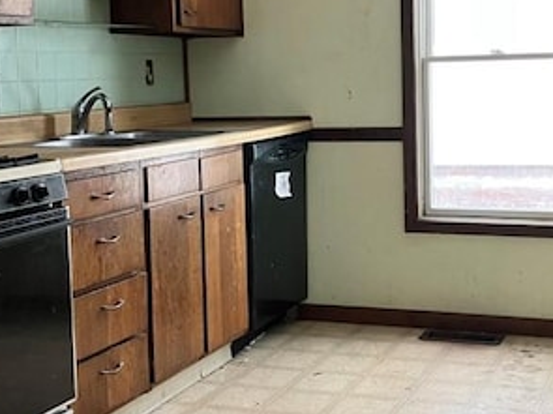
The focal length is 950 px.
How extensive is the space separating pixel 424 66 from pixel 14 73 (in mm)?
1820

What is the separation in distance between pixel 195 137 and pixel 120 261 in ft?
2.27

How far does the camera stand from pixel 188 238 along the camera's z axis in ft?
11.9

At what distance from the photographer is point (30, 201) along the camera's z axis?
2.71 metres

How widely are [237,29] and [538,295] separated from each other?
6.29ft

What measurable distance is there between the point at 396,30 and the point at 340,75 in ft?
1.16

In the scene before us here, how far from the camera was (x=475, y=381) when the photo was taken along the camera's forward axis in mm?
3666

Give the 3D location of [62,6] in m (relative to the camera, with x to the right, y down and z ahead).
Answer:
(-0.87, -0.82, 3.92)

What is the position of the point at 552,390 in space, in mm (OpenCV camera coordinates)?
(1036, 692, 3515)

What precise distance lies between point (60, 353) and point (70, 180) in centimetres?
51

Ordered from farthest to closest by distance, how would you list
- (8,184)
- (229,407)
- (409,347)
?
1. (409,347)
2. (229,407)
3. (8,184)

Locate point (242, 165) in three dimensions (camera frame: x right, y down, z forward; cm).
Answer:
(-14, -18, 402)

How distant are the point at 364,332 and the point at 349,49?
134 centimetres

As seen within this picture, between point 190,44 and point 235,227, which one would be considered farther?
point 190,44

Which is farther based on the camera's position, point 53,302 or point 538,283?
point 538,283

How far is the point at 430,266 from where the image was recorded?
4.43m

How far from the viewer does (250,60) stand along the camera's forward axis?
4686 mm

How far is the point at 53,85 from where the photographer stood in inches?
153

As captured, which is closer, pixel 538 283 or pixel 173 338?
pixel 173 338

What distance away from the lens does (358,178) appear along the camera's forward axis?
453 centimetres

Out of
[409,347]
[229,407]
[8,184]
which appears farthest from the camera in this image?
[409,347]

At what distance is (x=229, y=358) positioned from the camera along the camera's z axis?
4.09m

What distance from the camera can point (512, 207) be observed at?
429cm
